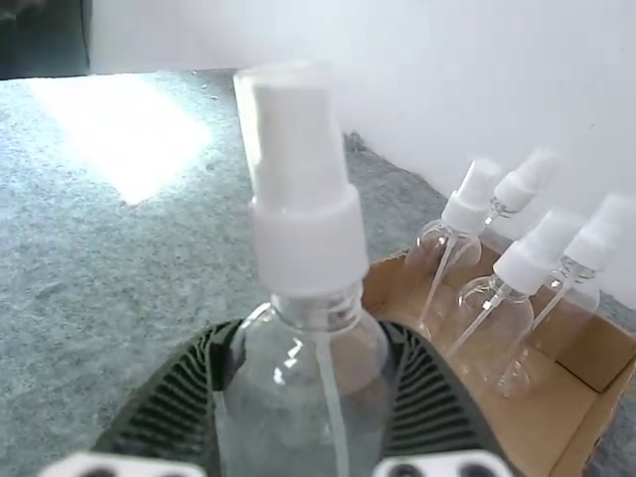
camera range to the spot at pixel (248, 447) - 0.108 metres
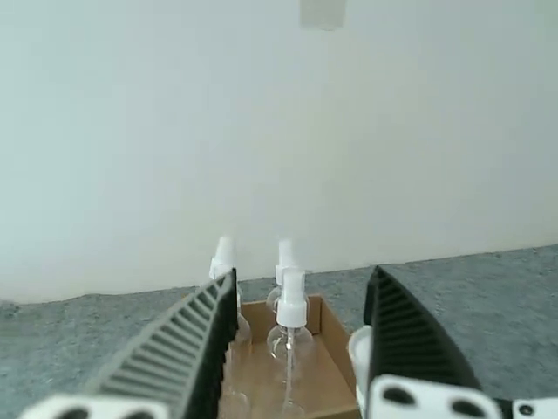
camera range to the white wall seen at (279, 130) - 0.545 metres
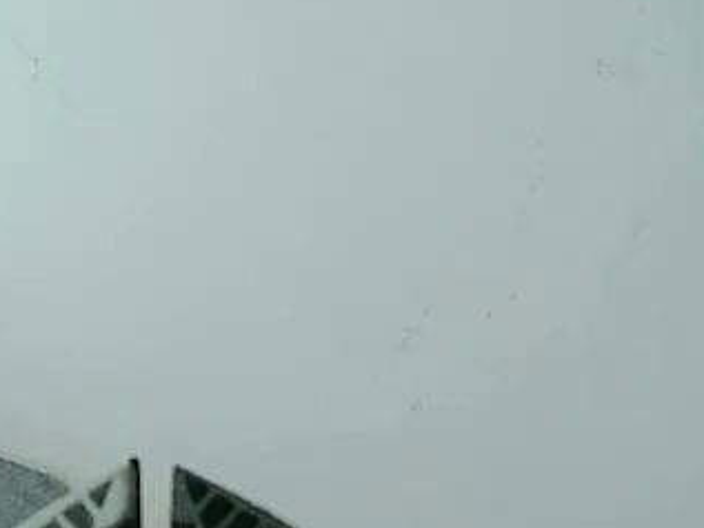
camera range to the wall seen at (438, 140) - 0.428 metres
